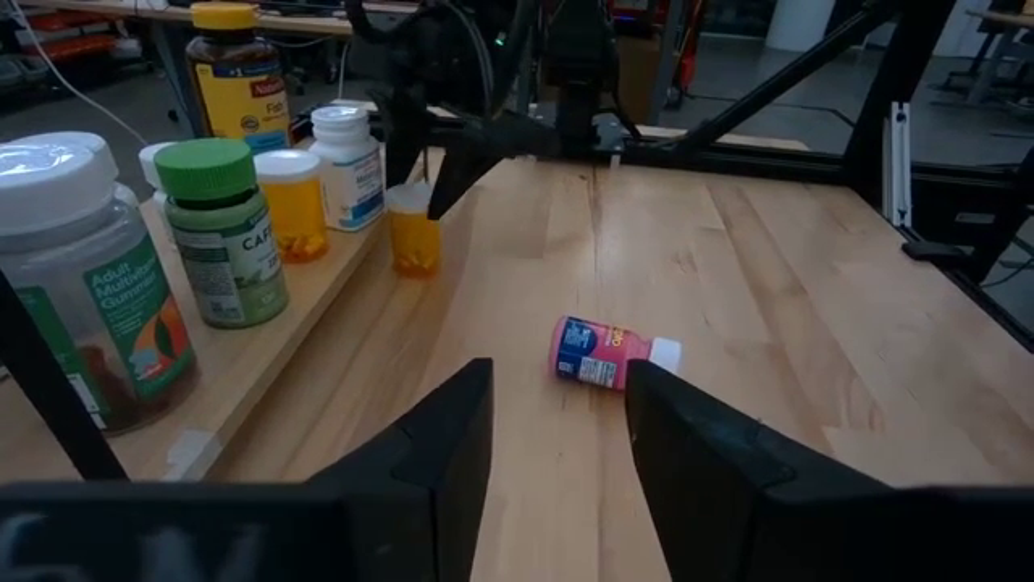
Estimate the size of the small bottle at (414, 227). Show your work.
Actual size: about 7.4 cm
Edge pixels: (410, 184), (419, 277)
Size in pixels = sqrt((419 - 410)^2 + (277 - 184)^2) = 93 px
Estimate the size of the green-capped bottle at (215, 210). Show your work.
Actual size: about 10.1 cm
Edge pixels: (198, 140), (245, 326)
Size in pixels = sqrt((245 - 198)^2 + (326 - 140)^2) = 192 px
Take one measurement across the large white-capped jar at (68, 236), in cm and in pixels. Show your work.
Actual size: about 11.5 cm
Edge pixels: (29, 138), (138, 409)
Size in pixels = sqrt((138 - 29)^2 + (409 - 138)^2) = 292 px
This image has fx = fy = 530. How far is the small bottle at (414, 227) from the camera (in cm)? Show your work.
Distance = focal length * actual size / size in pixels = 530 * 7.4 / 93 = 42.2 cm
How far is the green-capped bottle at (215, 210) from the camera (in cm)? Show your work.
Distance = focal length * actual size / size in pixels = 530 * 10.1 / 192 = 27.9 cm
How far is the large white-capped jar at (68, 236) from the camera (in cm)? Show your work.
Distance = focal length * actual size / size in pixels = 530 * 11.5 / 292 = 20.9 cm
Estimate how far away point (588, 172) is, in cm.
64.9
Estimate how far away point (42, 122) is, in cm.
304.9
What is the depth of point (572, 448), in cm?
29.4
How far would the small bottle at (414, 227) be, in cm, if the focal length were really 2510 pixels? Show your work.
Distance = focal length * actual size / size in pixels = 2510 * 7.4 / 93 = 199.7 cm
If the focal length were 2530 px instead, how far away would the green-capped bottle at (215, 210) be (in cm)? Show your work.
Distance = focal length * actual size / size in pixels = 2530 * 10.1 / 192 = 133.1 cm
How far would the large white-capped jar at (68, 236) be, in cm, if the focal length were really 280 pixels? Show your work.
Distance = focal length * actual size / size in pixels = 280 * 11.5 / 292 = 11.0 cm
